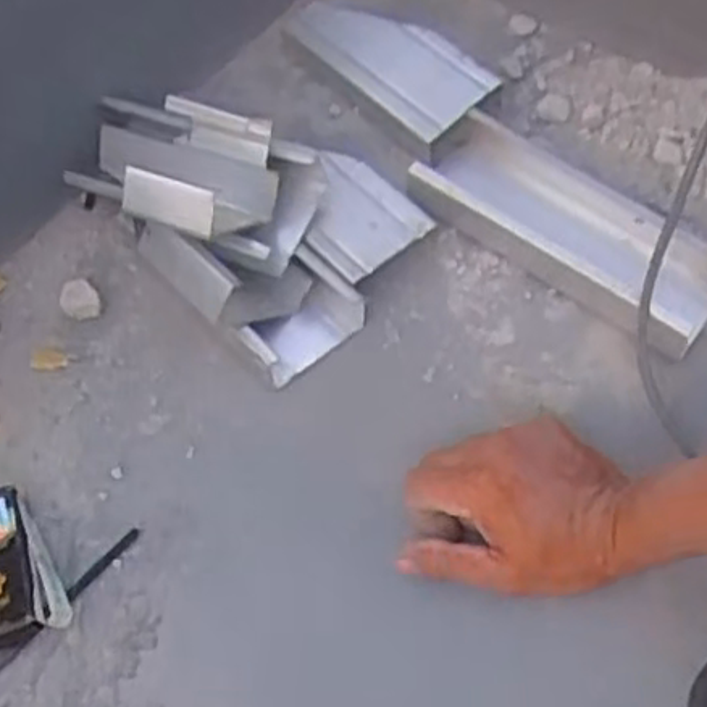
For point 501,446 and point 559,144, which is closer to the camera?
point 501,446

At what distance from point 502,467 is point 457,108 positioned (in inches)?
12.07

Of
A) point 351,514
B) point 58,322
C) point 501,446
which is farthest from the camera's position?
point 58,322

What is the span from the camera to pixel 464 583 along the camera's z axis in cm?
57.7

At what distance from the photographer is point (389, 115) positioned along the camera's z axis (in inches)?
30.19

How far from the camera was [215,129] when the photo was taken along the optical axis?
688mm

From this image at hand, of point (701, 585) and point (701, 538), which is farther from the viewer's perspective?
point (701, 585)

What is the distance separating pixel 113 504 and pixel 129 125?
26.3 centimetres

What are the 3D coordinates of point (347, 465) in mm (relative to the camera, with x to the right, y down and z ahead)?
(-3, 70, 641)

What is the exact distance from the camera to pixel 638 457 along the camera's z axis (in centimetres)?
63.8

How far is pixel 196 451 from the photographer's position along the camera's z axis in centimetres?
64.0

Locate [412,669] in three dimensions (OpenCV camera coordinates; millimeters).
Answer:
(33, 179, 578)

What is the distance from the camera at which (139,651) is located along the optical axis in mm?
581

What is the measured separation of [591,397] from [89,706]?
351 mm

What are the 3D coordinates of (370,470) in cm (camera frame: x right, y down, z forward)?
(1.1, 7.3, 63.9)

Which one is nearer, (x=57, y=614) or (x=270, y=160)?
(x=57, y=614)

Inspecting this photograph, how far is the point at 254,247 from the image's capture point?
0.663m

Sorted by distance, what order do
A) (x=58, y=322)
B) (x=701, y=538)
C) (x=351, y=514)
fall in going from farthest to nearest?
(x=58, y=322)
(x=351, y=514)
(x=701, y=538)

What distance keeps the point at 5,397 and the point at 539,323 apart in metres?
0.349

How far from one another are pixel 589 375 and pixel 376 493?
159 millimetres

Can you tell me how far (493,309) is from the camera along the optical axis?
696 millimetres

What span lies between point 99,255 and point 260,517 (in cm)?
23.5

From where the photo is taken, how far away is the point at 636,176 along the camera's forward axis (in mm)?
748
